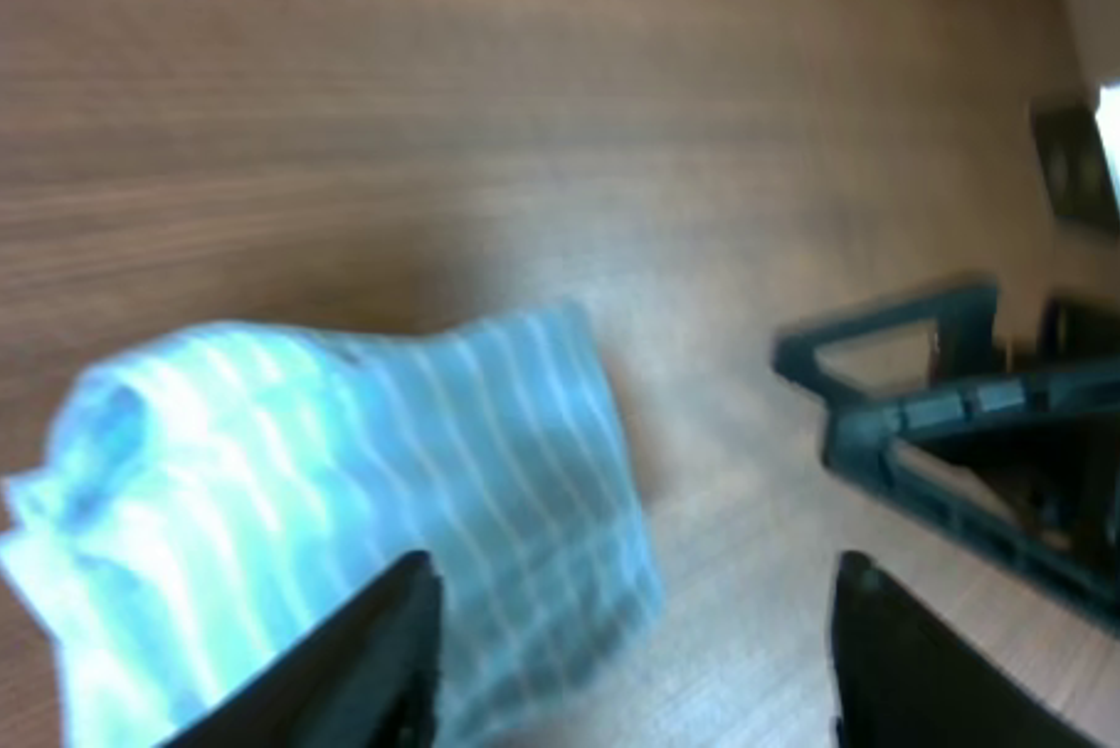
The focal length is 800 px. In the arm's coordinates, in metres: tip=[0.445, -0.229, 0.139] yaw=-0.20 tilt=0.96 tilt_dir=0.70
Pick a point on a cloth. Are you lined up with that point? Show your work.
Cloth: at (277, 452)
Where the gripper would land if lowered vertically: (307, 546)
Gap right in the picture ≈ -0.009 m
Gap up in the picture ≈ 0.020 m
Picture right, in the arm's axes = (cos(yaw), sin(yaw)) = (cos(-0.20), sin(-0.20)) = (0.980, -0.199)
Picture up, in the arm's axes = (-sin(yaw), cos(yaw)) = (0.199, 0.980)
Move = gap right × picture right + gap up × picture up = -0.009 × (0.980, -0.199) + 0.020 × (0.199, 0.980) = (-0.005, 0.021) m
Target = tip + move = (0.445, -0.229) + (-0.005, 0.021) = (0.440, -0.208) m
Distance to move = √((-0.005)² + 0.021²) = 0.022 m
Lined up (within 0.02 m)? 0.022 ≥ 0.02, so no
